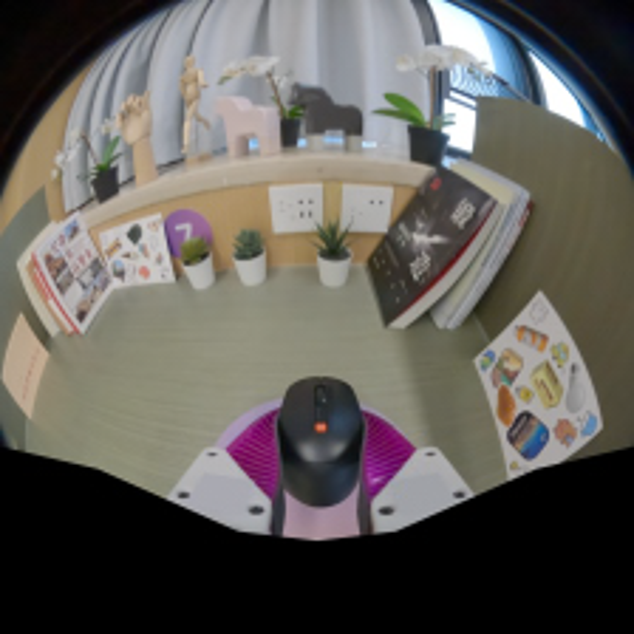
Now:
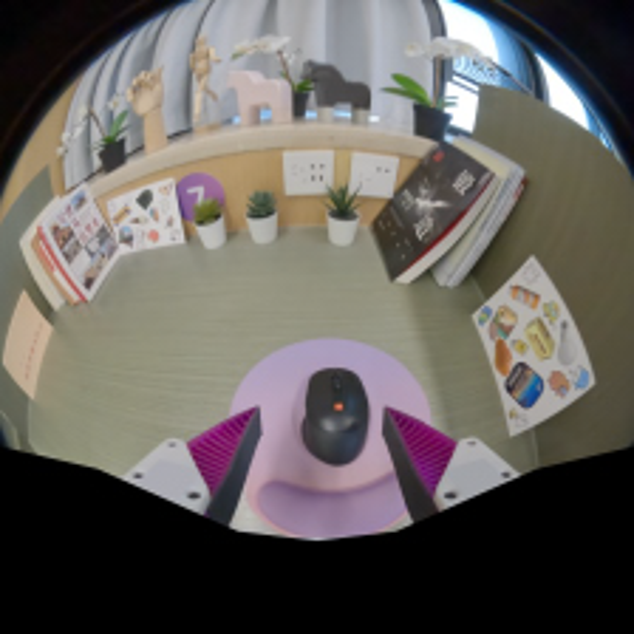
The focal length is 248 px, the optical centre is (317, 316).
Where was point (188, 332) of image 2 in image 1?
[170, 379]
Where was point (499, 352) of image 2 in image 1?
[502, 400]
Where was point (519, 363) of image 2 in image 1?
[523, 412]
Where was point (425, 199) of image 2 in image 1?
[422, 234]
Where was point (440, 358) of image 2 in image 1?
[436, 411]
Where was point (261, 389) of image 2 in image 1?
hidden
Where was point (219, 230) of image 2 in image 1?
[207, 270]
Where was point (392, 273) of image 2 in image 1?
[386, 317]
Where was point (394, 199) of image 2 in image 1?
[390, 234]
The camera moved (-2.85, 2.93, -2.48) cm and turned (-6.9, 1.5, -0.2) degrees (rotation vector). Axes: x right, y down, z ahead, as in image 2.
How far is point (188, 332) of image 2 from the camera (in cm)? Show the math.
In image 1: (170, 379)
Lens distortion: too large to triangulate
Estimated depth ≈ 32.9 cm
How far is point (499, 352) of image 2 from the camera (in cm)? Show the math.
In image 1: (502, 400)
Lens distortion: too large to triangulate
Estimated depth ≈ 28.6 cm
